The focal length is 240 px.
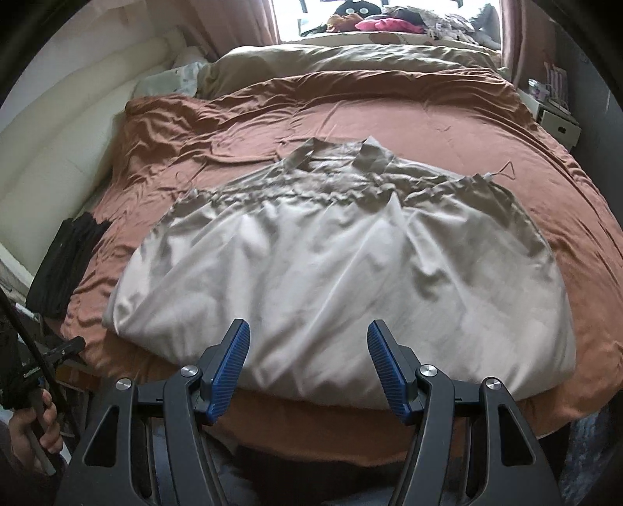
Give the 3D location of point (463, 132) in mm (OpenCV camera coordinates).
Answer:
(369, -318, 442)

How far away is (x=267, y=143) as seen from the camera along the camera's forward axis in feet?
1.768

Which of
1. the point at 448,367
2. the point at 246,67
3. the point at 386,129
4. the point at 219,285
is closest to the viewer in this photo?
the point at 448,367

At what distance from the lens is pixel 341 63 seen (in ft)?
2.294

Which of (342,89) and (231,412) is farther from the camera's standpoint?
(342,89)

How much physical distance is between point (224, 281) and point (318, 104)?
64.9cm

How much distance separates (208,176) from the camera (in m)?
0.515

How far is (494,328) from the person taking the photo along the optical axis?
0.646ft

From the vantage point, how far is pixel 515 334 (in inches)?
7.49

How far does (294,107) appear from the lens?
2.162 feet

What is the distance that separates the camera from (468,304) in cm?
21.6

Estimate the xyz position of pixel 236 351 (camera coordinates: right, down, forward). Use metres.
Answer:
(-0.034, 0.040, 0.102)

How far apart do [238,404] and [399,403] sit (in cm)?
23.2

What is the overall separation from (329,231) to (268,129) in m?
0.472

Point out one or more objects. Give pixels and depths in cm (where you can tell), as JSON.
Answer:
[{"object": "brown bed sheet", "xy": [389, 117], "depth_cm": 52.0}, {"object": "white nightstand", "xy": [553, 113]}, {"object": "olive duvet", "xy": [351, 58], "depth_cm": 68.7}, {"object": "large beige garment", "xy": [343, 265]}]

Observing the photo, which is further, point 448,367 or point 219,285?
point 219,285

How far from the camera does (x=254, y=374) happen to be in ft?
0.720

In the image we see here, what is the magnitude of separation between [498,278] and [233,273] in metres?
0.322
